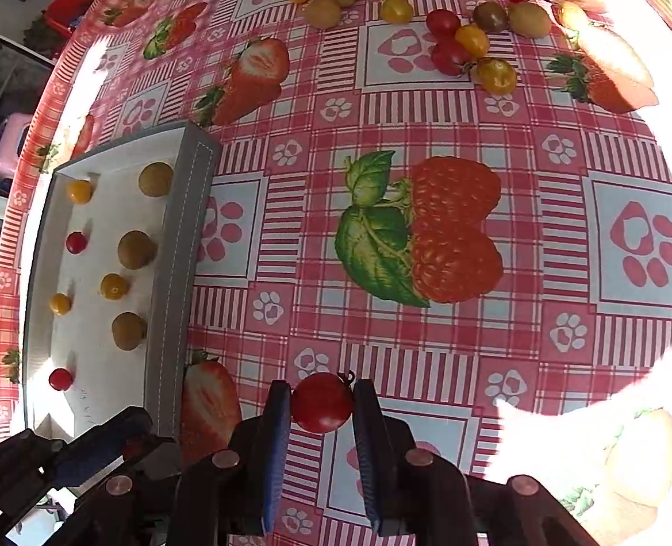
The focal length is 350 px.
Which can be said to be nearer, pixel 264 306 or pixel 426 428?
pixel 426 428

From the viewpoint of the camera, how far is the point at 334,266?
18.3cm

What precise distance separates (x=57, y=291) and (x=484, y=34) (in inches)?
16.33

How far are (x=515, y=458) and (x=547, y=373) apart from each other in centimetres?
4.3

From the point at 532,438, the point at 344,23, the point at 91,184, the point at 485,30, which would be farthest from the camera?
the point at 91,184

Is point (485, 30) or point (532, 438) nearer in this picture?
point (532, 438)

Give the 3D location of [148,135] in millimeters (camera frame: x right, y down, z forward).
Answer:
(-132, -101, 214)

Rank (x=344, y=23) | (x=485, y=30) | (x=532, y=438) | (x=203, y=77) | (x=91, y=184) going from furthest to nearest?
(x=91, y=184) → (x=203, y=77) → (x=344, y=23) → (x=485, y=30) → (x=532, y=438)

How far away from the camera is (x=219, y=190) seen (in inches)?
8.60

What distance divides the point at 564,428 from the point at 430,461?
107 millimetres

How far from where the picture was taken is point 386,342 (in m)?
0.167

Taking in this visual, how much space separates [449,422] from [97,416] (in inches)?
10.50

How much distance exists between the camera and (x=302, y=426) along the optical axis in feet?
0.377

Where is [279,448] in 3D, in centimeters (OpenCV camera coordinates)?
(-1.5, 4.5, 8.3)

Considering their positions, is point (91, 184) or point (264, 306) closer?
point (264, 306)

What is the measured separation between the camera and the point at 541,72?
16.0 centimetres

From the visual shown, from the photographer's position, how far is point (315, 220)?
0.192 m

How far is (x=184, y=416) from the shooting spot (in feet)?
0.659

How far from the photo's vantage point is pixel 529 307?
0.147 metres

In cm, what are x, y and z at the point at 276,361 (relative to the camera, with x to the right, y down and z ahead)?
(-3.2, 4.8, 18.5)

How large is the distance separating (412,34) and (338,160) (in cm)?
10.8

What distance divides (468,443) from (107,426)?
16.9 cm

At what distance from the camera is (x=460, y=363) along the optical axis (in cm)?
15.4
